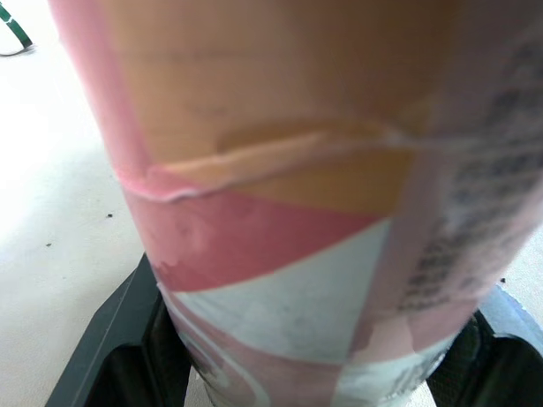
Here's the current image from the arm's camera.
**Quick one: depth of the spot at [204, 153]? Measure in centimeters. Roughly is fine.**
Close to 4 cm.

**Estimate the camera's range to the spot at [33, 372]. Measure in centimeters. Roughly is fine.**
About 9 cm from the camera.

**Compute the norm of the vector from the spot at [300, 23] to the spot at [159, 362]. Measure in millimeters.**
About 60 mm apart.

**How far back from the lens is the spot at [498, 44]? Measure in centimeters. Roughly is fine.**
Its depth is about 3 cm.

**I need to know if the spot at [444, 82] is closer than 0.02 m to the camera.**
No

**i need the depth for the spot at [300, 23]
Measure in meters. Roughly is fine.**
Close to 0.03 m.

